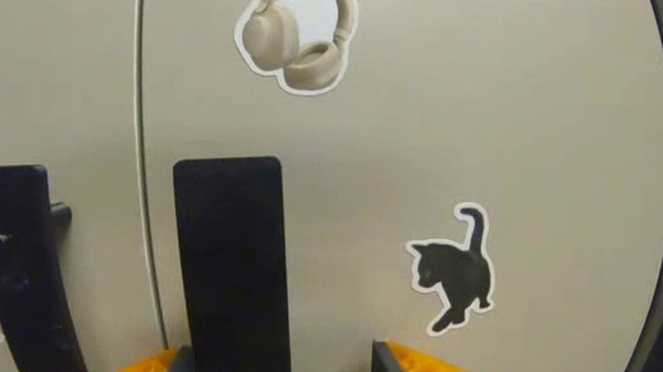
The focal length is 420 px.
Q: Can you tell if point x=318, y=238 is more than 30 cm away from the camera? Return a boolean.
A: false
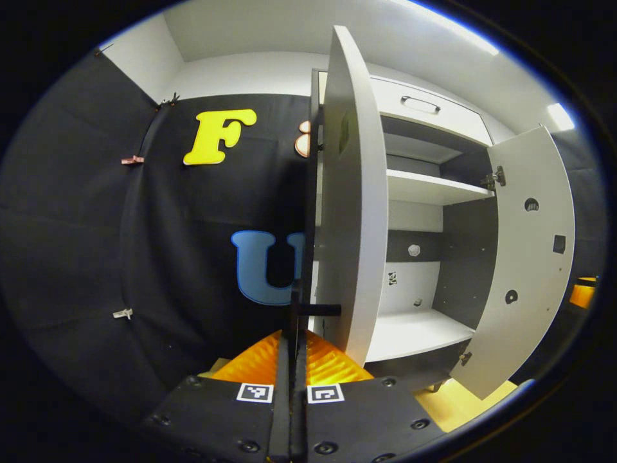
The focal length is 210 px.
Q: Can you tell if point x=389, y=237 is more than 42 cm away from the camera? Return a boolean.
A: true
